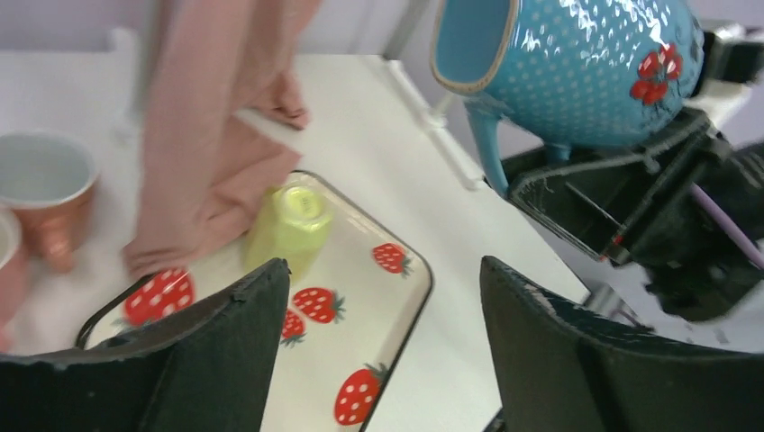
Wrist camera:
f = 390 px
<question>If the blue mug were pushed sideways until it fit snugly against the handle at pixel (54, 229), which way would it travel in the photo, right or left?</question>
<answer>left</answer>
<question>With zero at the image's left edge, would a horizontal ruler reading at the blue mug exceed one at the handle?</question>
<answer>yes</answer>
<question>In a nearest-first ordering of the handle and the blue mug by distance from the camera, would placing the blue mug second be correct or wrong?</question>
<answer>wrong</answer>
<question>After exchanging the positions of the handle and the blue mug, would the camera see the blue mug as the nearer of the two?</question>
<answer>no</answer>
